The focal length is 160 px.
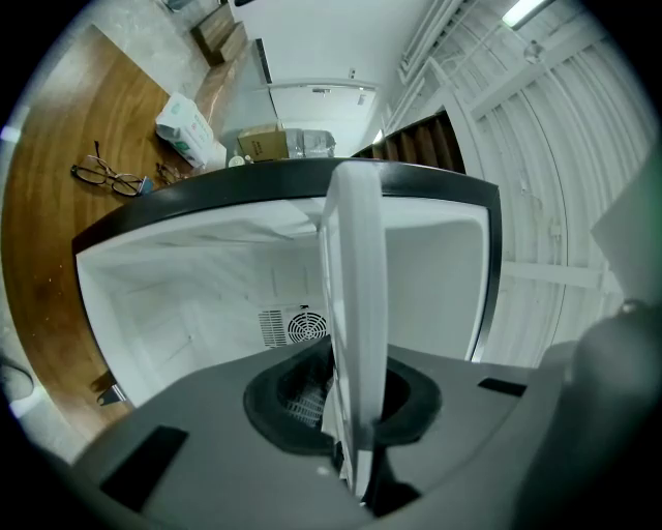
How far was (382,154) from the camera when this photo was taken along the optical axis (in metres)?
2.37

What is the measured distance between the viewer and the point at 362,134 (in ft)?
12.10

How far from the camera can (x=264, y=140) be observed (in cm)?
141.8

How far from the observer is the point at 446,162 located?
5.209ft

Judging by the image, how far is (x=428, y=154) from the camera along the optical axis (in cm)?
176.9

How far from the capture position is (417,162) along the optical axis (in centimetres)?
197.0

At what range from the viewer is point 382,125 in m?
3.07
